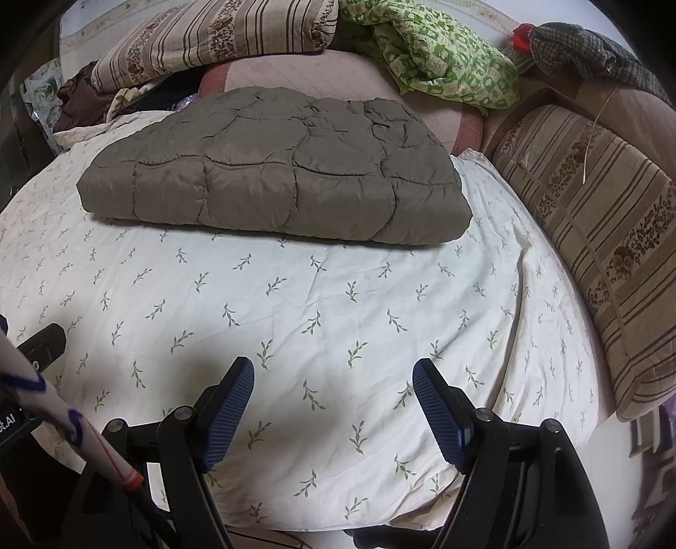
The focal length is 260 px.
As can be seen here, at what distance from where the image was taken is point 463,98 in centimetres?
46.3

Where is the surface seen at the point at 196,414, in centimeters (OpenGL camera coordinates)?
(-4.5, -4.0, -7.0)

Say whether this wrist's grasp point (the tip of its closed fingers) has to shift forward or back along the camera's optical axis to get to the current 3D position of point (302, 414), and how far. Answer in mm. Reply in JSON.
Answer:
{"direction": "forward", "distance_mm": 56}

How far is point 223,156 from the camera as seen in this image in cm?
22.5

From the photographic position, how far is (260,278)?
25.9 cm

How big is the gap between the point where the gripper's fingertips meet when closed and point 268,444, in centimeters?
10.2

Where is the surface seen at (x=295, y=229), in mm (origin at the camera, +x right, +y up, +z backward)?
(-41, 66, -270)

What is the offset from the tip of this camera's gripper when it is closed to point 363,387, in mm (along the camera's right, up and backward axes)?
(24, -44, -76)

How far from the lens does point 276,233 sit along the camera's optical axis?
0.30 m

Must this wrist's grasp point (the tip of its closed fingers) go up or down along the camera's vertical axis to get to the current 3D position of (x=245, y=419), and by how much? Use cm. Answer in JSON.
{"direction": "down", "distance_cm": 6.3}

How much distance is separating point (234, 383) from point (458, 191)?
0.29 metres

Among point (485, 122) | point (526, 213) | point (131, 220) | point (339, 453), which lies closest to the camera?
point (339, 453)

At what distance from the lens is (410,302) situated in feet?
0.88

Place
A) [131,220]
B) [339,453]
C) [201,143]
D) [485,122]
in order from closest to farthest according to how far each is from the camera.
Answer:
[339,453]
[201,143]
[131,220]
[485,122]

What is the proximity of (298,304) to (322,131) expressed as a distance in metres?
0.21

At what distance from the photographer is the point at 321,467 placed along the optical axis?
16.4 cm

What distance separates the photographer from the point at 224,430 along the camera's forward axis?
0.247 ft

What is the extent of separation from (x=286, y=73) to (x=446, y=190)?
0.54 metres

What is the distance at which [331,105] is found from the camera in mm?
357

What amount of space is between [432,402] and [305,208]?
0.697 feet

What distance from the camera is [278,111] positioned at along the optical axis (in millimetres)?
292

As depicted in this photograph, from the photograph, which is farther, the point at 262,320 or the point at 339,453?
the point at 262,320

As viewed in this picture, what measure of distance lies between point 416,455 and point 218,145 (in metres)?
0.35

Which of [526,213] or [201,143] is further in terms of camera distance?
[526,213]

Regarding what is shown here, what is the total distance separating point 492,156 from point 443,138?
0.18 metres

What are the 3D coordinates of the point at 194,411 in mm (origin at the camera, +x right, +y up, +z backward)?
(-46, -40, -70)
